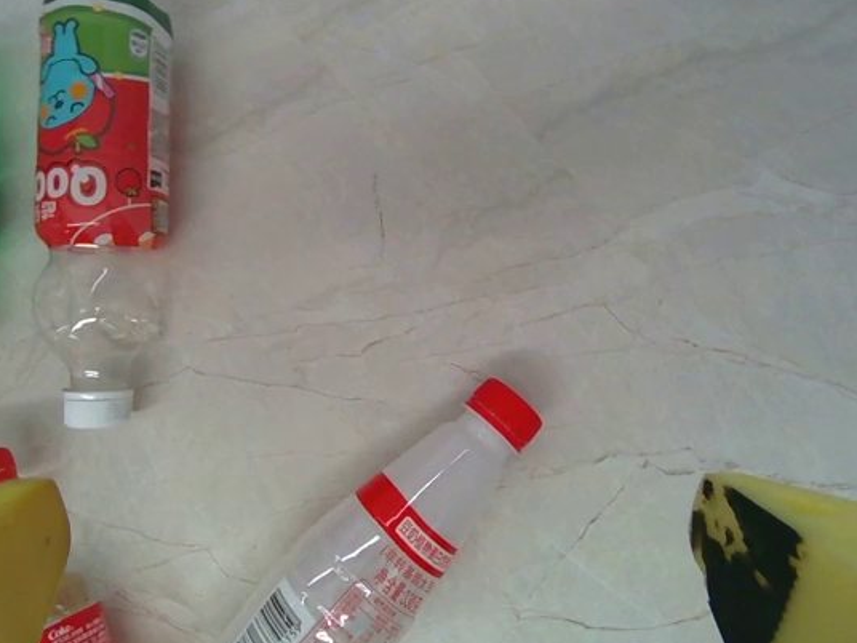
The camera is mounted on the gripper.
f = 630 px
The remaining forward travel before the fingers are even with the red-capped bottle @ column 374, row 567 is 9 cm.
